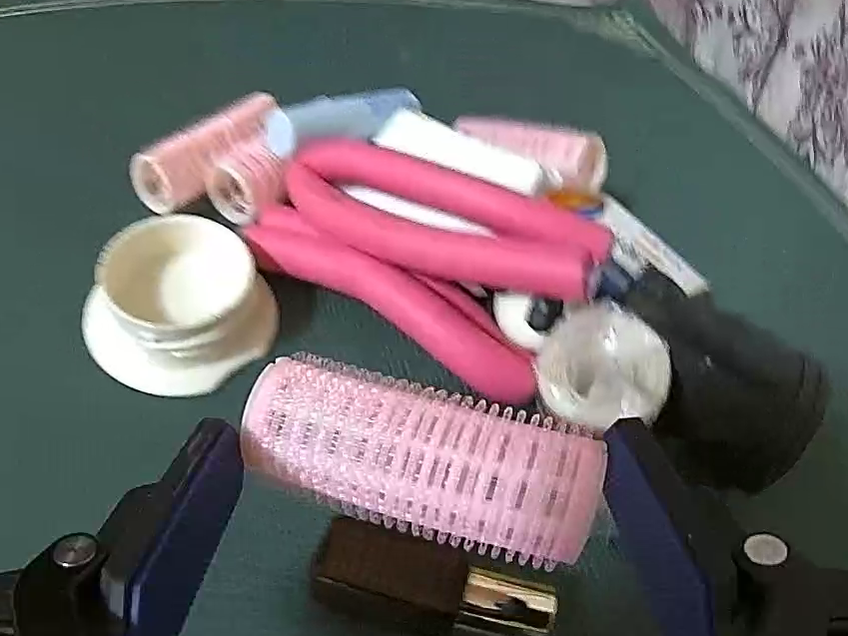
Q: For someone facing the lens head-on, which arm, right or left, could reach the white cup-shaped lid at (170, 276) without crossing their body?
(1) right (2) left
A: (1) right
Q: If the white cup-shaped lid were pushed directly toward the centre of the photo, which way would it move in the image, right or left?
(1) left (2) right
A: (2) right
